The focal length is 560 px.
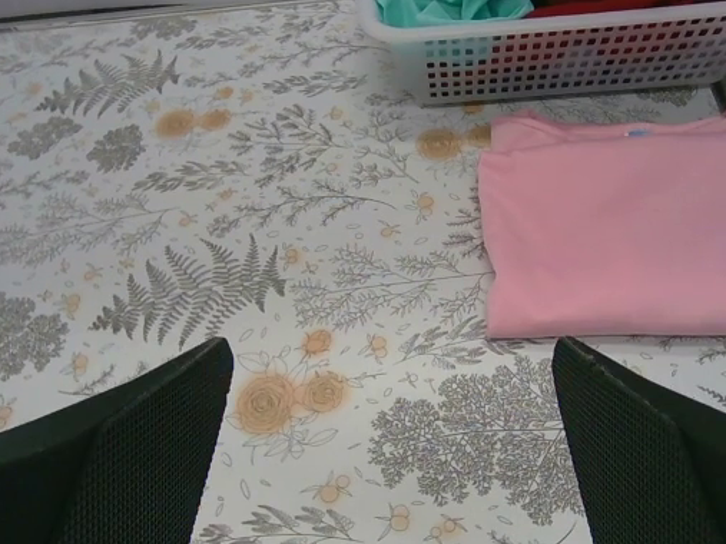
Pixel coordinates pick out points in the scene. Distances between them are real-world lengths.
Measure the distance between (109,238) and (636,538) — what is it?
488 mm

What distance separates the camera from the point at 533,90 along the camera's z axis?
0.490 meters

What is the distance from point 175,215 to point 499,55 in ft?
0.993

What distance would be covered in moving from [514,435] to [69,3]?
2.404 feet

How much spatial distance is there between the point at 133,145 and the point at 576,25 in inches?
16.18

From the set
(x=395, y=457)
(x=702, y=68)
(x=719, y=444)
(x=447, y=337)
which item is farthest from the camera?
(x=702, y=68)

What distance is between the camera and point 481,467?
1.136 feet

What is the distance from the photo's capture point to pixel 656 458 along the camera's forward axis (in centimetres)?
8.7

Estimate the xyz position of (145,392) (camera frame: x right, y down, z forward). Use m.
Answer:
(-0.040, 0.022, 0.105)

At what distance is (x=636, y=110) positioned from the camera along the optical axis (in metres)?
0.479

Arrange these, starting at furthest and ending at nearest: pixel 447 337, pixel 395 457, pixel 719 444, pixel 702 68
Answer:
pixel 702 68, pixel 447 337, pixel 395 457, pixel 719 444

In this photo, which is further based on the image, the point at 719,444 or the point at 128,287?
the point at 128,287

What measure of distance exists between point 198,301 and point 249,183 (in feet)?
0.394

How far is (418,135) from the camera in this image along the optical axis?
1.658 ft

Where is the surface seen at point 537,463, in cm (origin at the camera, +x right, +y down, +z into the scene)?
(10.9, 11.9, 34.2)

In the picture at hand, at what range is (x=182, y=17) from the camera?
0.662 metres

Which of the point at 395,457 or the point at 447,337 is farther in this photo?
the point at 447,337

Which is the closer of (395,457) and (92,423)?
(92,423)

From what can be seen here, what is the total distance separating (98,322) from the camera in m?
0.451

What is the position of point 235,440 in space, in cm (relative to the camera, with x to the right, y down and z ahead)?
(-8.5, 11.3, 38.2)

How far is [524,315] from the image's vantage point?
1.225ft

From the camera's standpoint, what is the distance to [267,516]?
35.3 centimetres
